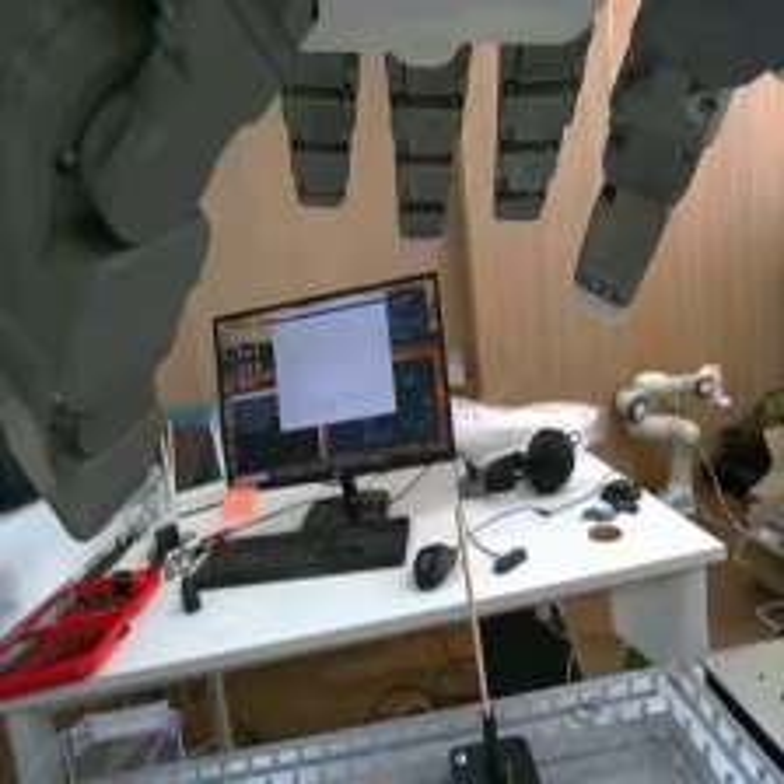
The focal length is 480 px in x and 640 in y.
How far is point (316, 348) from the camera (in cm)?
110.8
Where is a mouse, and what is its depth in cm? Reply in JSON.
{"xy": [435, 565], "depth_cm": 80.1}
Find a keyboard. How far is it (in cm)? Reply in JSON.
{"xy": [341, 547], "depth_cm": 94.8}
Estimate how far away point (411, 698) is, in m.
1.707
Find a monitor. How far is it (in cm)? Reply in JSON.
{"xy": [348, 386], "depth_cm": 109.7}
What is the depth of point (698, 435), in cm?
242.6
